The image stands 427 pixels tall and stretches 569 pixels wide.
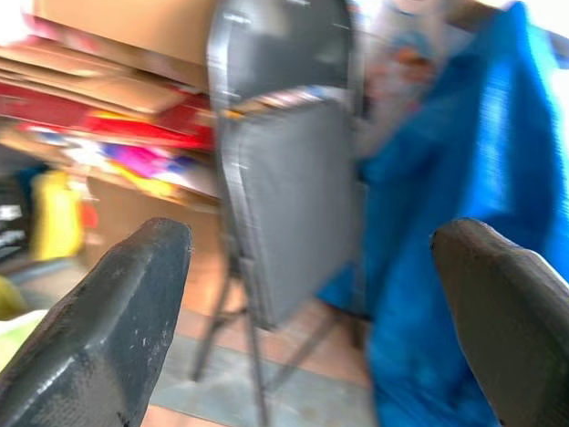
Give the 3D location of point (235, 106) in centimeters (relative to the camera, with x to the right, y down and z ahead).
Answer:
(-6.9, -15.1, 52.4)

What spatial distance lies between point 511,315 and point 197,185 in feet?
1.90

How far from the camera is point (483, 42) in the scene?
0.70 m

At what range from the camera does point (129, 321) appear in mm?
64

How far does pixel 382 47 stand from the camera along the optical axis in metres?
0.90

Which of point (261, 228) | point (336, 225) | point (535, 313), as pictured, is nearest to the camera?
point (535, 313)

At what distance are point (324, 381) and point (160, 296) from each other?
93.8 cm

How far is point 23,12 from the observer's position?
2.192 ft

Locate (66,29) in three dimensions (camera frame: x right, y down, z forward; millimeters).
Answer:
(-408, -344, 695)

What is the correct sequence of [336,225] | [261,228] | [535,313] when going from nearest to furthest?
[535,313] → [261,228] → [336,225]

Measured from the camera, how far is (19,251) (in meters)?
1.00

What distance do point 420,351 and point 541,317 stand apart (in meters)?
0.87

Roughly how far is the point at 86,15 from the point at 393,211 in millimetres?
729

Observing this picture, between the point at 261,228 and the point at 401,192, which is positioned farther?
the point at 401,192

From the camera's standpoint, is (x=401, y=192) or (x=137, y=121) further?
(x=401, y=192)

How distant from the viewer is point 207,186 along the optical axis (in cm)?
61.7

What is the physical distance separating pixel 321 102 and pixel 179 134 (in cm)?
29.5

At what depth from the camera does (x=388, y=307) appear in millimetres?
871

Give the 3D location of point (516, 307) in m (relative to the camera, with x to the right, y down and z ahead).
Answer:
(0.043, 0.017, 0.069)

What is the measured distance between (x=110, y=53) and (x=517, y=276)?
79.7 centimetres

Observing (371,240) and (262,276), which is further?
(371,240)

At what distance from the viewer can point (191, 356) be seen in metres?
0.89

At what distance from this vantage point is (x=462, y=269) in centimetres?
8.9
